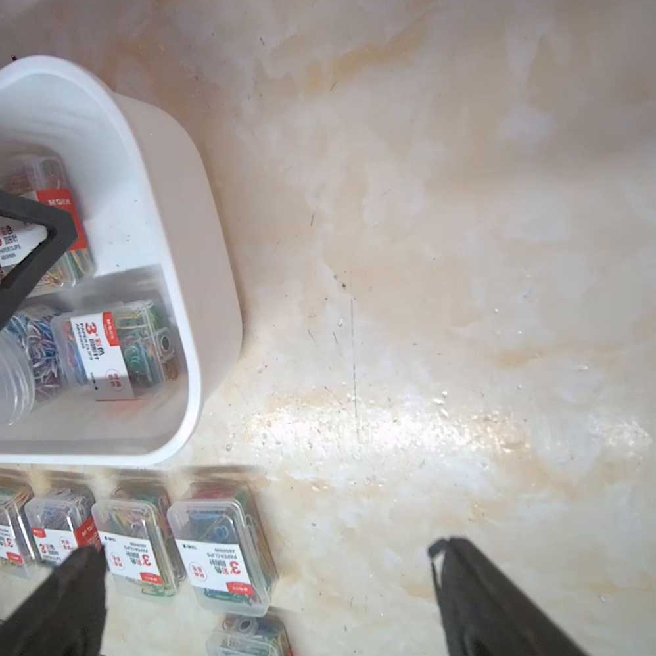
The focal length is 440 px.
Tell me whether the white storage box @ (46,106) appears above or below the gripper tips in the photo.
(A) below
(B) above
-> B
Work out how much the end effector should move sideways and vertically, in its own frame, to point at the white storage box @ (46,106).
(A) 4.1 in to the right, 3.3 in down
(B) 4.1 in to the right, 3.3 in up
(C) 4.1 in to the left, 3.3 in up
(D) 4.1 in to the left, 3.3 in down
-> C
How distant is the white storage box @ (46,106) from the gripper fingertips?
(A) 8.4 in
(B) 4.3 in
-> A
